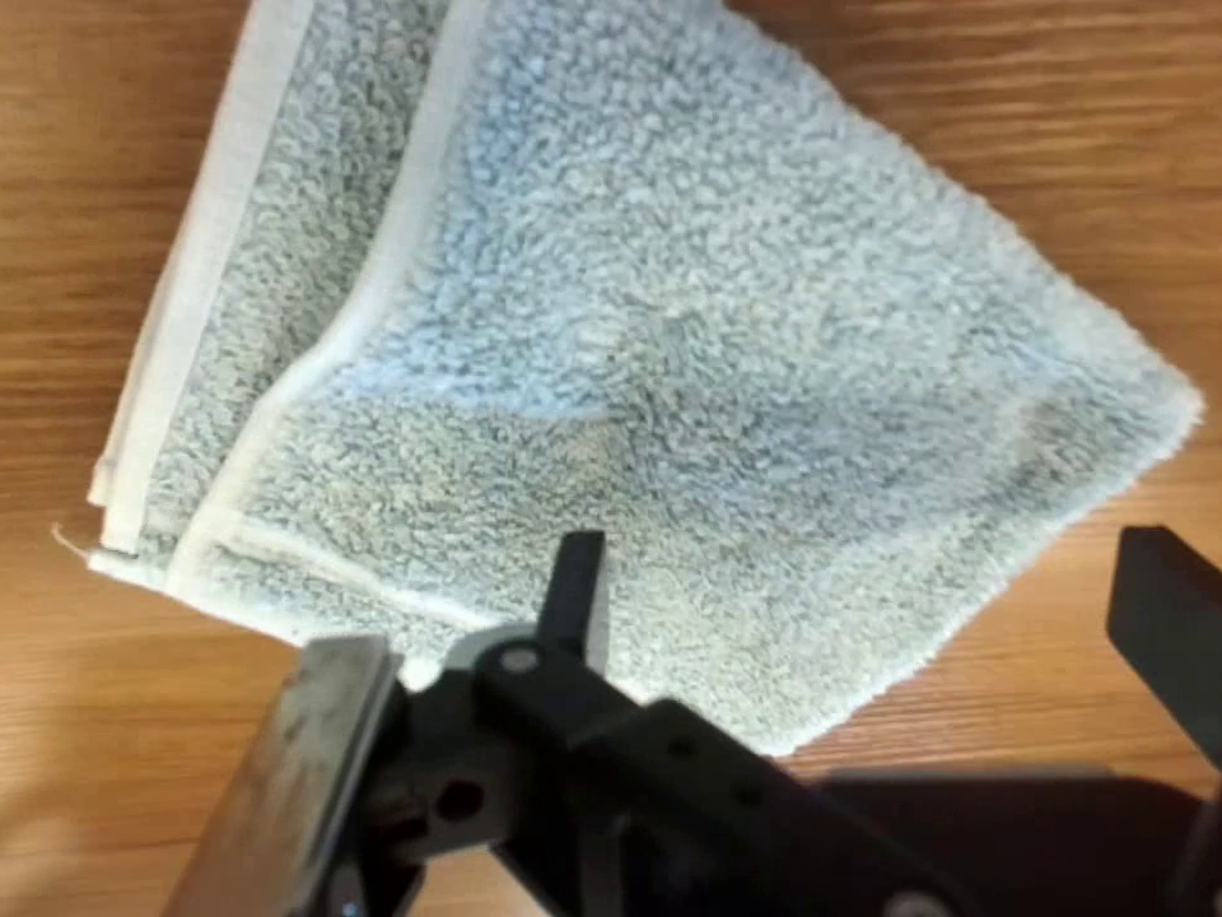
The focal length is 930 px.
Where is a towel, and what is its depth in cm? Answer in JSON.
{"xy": [592, 291], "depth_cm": 16.5}
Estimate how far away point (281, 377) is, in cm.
17.6
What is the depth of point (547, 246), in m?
0.159
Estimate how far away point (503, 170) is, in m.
0.151
